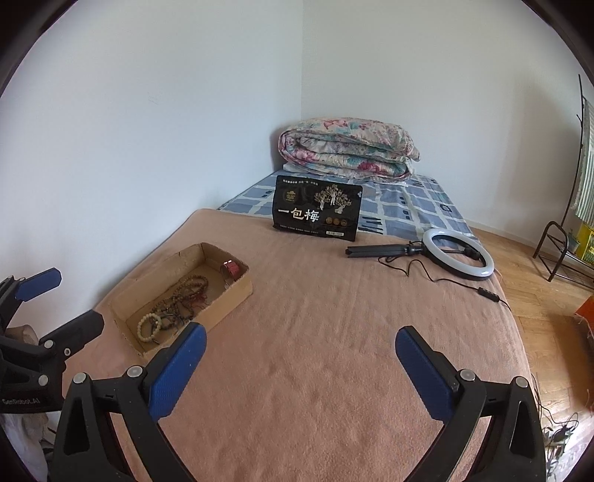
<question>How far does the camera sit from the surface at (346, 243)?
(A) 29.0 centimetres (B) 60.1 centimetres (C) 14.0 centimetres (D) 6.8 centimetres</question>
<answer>(B) 60.1 centimetres</answer>
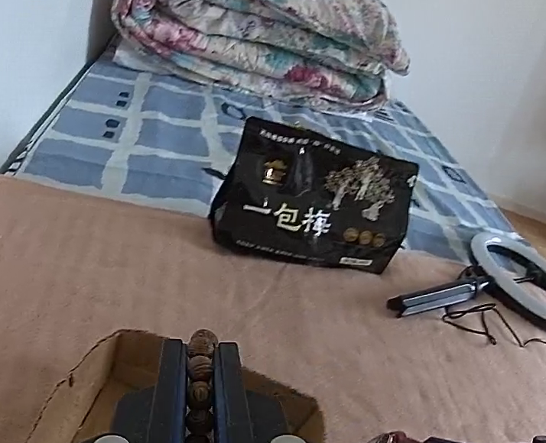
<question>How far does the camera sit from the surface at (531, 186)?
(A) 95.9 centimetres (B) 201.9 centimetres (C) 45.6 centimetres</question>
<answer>(B) 201.9 centimetres</answer>
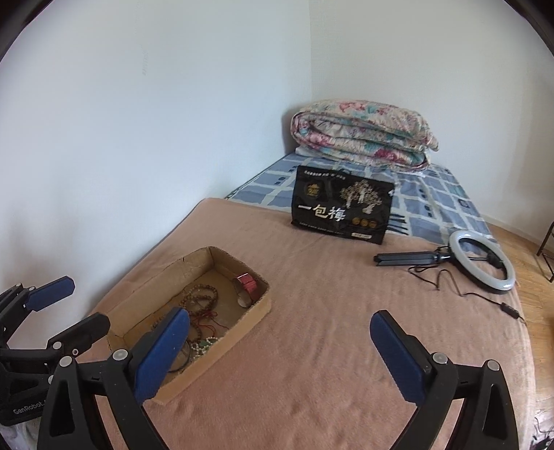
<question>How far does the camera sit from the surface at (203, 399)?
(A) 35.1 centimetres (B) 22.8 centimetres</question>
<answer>(B) 22.8 centimetres</answer>
